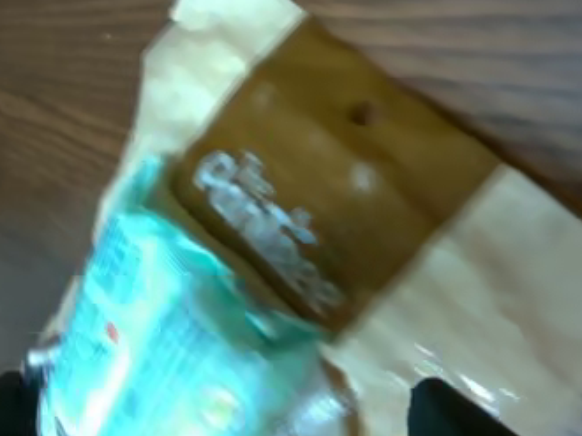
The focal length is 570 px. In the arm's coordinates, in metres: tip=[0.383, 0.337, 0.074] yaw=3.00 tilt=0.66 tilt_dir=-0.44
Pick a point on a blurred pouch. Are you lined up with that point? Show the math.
Blurred pouch: at (298, 269)
Where the gripper would land if it went straight down: (374, 298)
Gap right in the picture ≈ -0.021 m
Gap up in the picture ≈ 0.003 m
Picture right, in the arm's axes = (cos(yaw), sin(yaw)) = (cos(3.00), sin(3.00)) = (-0.990, 0.141)
Picture up, in the arm's axes = (-sin(yaw), cos(yaw)) = (-0.141, -0.990)
Move = gap right · picture right + gap up · picture up = -0.021 · (-0.990, 0.141) + 0.003 · (-0.141, -0.990) = (0.020, -0.006) m
Goal = tip + move = (0.383, 0.337) + (0.020, -0.006) = (0.403, 0.331) m
Length of the move = √(0.020² + (-0.006)²) = 0.021 m
Lined up (within 0.02 m)? 0.021 ≥ 0.02, so no
